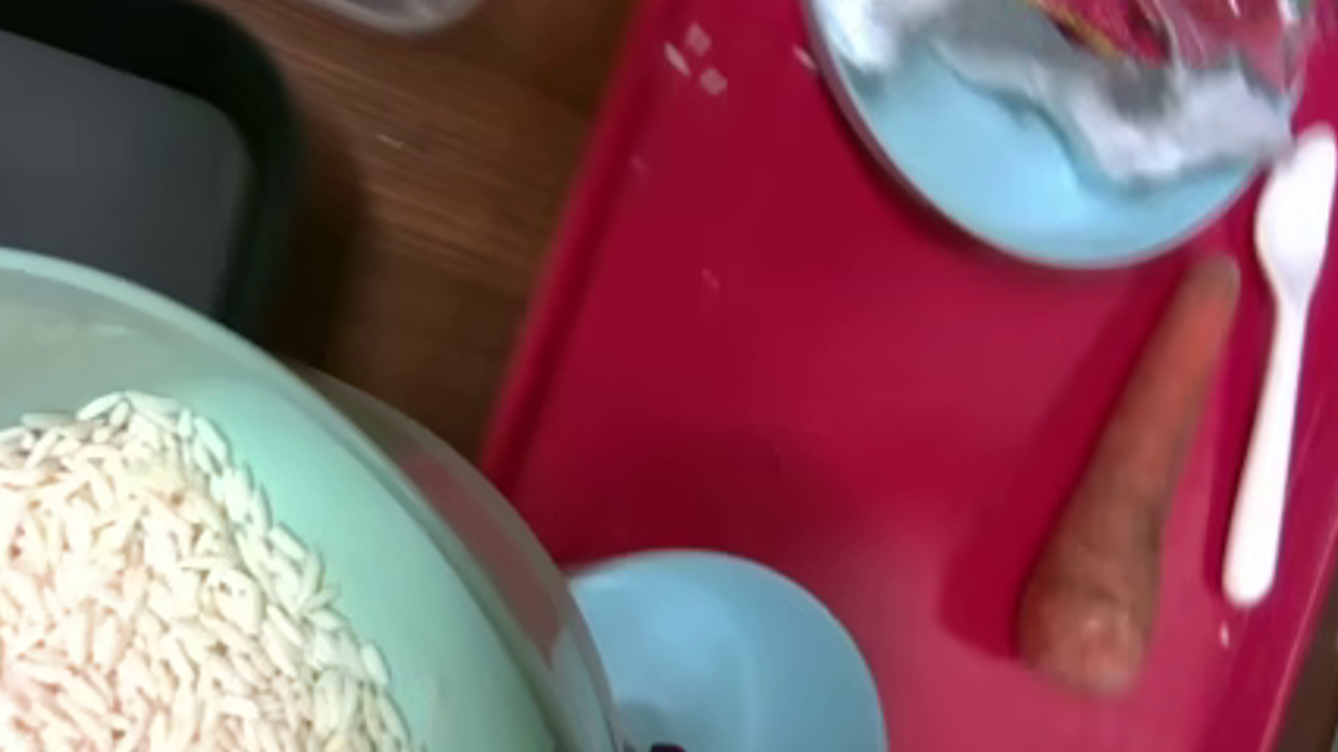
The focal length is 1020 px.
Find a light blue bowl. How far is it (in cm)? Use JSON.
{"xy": [728, 653], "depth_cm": 26.7}
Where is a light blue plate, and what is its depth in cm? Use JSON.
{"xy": [979, 151], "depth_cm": 29.5}
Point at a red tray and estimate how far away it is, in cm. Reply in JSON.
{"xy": [810, 396], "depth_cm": 29.0}
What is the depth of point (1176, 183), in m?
0.31
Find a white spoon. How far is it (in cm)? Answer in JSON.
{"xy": [1292, 224], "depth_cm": 33.4}
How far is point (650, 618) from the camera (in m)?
0.26
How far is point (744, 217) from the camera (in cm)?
27.7
